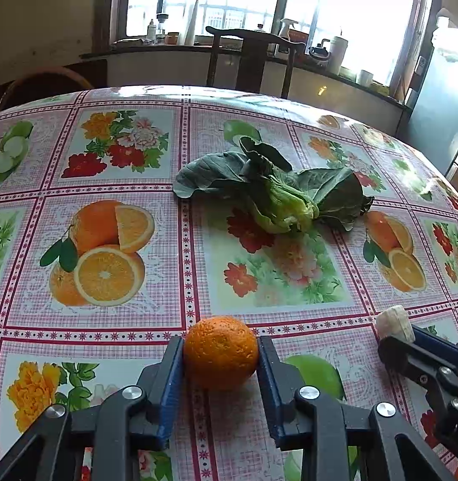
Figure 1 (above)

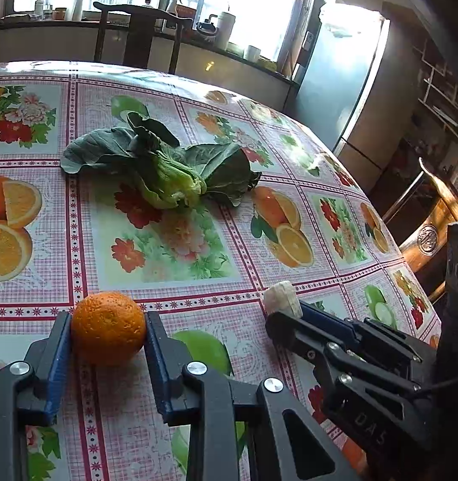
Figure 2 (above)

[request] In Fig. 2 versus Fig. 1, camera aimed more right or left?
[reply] right
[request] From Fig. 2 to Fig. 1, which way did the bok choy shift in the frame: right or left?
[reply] right
